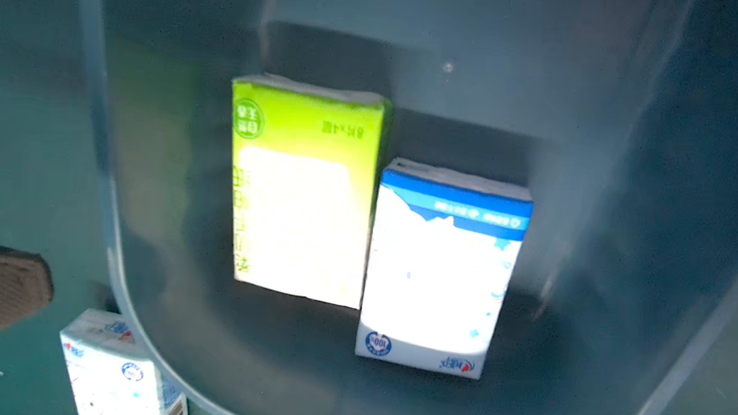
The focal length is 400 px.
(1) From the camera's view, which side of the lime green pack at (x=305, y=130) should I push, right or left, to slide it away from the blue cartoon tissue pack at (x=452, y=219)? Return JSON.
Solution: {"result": "right"}
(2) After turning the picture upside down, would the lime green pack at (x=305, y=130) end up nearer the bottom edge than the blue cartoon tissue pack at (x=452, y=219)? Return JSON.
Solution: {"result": "yes"}
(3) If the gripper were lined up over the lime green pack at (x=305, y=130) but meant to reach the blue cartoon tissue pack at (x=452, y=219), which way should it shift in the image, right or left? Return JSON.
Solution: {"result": "right"}
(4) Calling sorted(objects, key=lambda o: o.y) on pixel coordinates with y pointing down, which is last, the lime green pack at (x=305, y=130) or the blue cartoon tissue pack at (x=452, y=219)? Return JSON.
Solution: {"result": "the blue cartoon tissue pack"}
